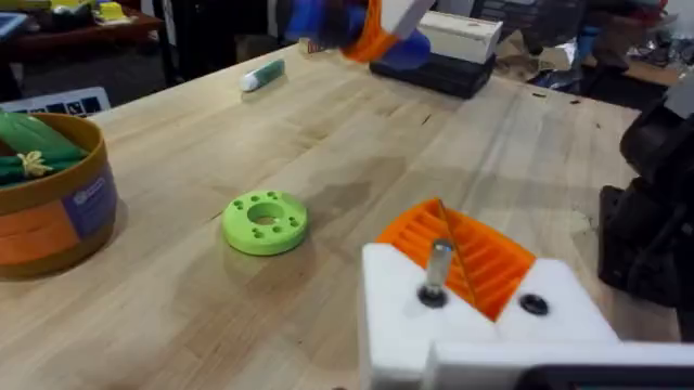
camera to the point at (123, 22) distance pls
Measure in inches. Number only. 54.2
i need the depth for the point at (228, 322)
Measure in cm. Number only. 32.8
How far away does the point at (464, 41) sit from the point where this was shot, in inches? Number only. 30.6
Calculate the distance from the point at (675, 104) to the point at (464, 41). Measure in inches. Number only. 19.0
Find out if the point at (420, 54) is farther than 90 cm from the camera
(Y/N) N.
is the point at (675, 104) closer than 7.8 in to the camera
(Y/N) N.
